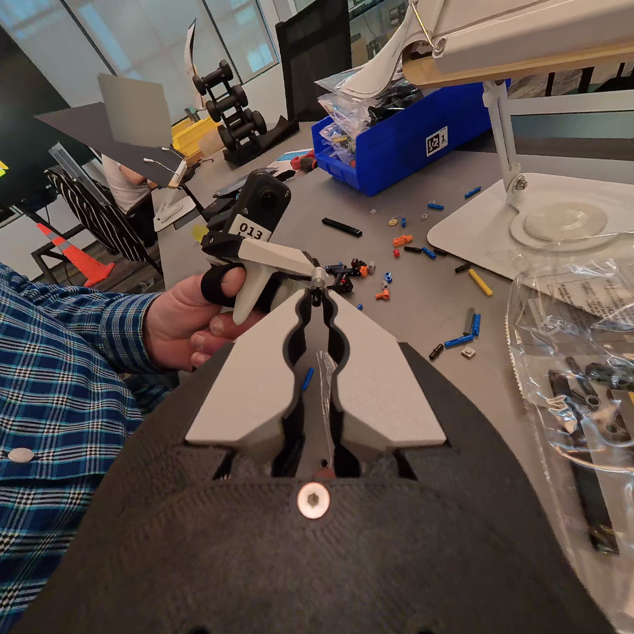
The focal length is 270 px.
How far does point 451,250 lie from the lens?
12.21 inches

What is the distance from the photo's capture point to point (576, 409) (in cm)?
17.2

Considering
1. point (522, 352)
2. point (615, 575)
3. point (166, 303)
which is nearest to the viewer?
point (615, 575)

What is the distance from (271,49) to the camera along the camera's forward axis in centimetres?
410.9

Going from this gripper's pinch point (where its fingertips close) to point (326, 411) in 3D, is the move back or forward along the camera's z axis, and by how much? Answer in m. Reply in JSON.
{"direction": "forward", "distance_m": 0.090}

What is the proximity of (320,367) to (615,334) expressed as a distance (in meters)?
0.23

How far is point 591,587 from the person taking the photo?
0.426 feet

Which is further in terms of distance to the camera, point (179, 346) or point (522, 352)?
point (179, 346)

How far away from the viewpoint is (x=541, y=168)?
13.78 inches

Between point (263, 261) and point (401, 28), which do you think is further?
point (401, 28)

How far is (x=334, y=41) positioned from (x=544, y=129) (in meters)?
0.94

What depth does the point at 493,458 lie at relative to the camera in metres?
0.06

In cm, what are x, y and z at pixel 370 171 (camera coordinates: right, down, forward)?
(8.8, -23.7, 43.4)

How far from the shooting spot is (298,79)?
1182 millimetres

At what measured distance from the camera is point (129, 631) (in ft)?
0.12

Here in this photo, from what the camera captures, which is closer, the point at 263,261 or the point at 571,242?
the point at 263,261

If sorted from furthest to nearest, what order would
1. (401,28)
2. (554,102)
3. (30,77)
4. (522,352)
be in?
(30,77), (554,102), (401,28), (522,352)

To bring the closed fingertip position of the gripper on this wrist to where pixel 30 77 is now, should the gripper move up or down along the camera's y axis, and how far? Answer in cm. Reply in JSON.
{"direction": "up", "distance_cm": 206.1}

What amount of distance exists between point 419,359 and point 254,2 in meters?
5.85

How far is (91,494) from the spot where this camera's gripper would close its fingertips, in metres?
0.20

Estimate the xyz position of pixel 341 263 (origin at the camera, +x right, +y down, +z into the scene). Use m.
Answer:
(0.034, -0.075, 0.371)

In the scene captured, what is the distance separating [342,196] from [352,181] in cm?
6.2

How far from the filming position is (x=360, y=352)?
0.297ft

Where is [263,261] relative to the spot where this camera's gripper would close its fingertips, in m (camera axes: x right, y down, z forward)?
(-0.034, -0.020, 0.014)

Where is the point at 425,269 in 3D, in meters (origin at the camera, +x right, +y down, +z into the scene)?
(0.127, -0.055, 0.310)

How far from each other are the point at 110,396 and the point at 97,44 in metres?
5.23

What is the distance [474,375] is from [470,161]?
1.240ft
